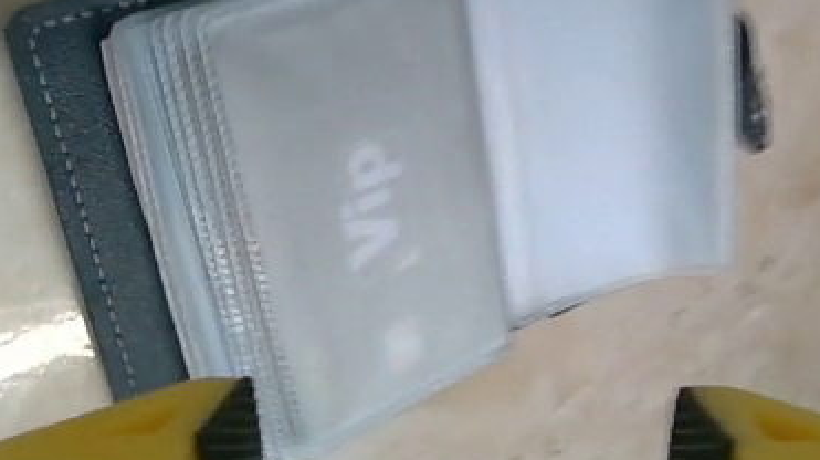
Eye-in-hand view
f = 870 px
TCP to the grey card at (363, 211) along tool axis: 8 centimeters
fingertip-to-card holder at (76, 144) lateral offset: 6 centimeters left
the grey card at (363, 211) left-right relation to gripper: Left
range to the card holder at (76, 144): 14 centimeters
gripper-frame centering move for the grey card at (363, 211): 2 centimeters left; 2 centimeters down
